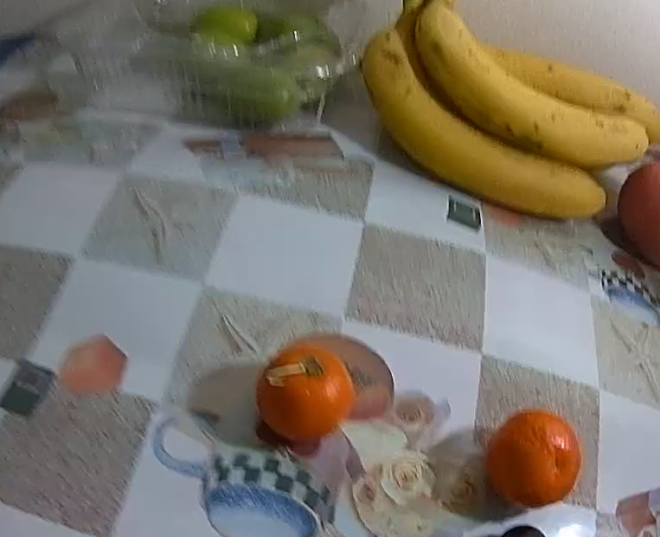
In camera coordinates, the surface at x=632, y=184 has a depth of 31.0 cm.
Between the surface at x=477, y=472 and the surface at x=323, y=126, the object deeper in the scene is the surface at x=323, y=126.
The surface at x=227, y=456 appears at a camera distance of 19.5 cm.
